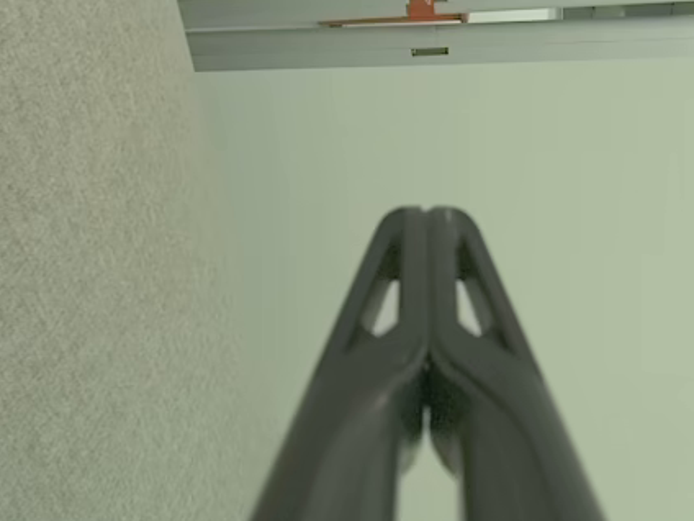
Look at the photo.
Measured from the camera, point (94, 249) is 310 mm away.
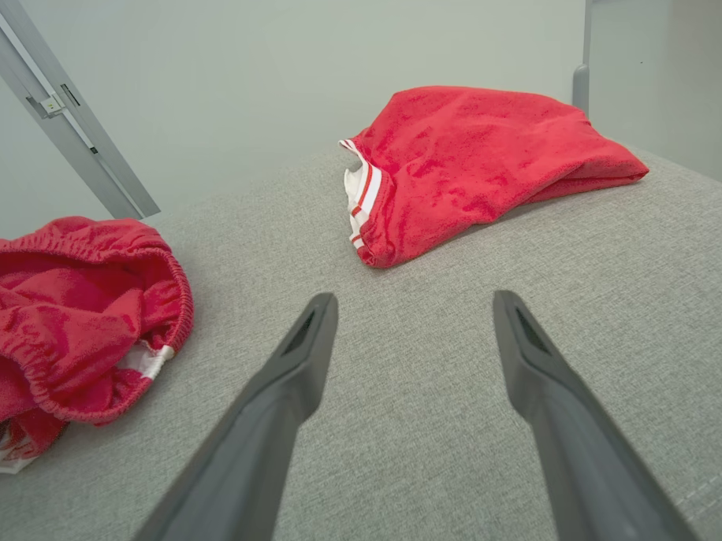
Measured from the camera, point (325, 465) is 183 mm away.
